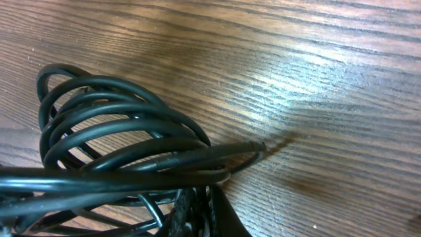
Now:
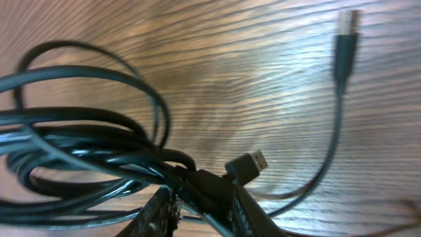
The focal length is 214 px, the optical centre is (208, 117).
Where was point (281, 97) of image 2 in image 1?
[367, 146]
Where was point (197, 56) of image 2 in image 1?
[261, 42]
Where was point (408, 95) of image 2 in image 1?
out of view
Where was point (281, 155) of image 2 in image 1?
[330, 223]
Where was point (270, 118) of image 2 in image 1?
[337, 168]
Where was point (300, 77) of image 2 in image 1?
[412, 130]
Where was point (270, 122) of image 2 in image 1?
[333, 173]
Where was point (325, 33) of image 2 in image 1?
out of view
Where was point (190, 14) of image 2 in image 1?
out of view
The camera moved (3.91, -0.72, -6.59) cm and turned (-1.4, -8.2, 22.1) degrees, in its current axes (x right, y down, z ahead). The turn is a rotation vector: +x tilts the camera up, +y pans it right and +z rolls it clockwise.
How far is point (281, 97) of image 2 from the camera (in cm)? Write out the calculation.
In image 1: (367, 146)
Lens distortion: small
Corrected for the turn = (367, 146) rotated by (1.4, 8.2, -22.1) degrees = (418, 68)
Parallax in x = 418 - 281 = 137 px
Pixels from centre = 418 - 208 = 210 px
Depth = (focal length * move right - pixels from centre * move ahead) / parallax = (214 * 3.91 - 210 * (-6.59)) / 137 = (836.74 - (-1383.9)) / 137 = 2220.64 / 137 = 16.2 cm
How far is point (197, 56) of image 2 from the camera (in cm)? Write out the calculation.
In image 1: (261, 42)
Lens distortion: small
Corrected for the turn = (261, 42) rotated by (1.4, 8.2, -22.1) degrees = (259, 12)
Parallax in x = 259 - 197 = 62 px
Pixels from centre = 259 - 208 = 51 px
Depth = (focal length * move right - pixels from centre * move ahead) / parallax = (214 * 3.91 - 51 * (-6.59)) / 62 = (836.74 - (-336.09)) / 62 = 1172.83 / 62 = 18.9 cm
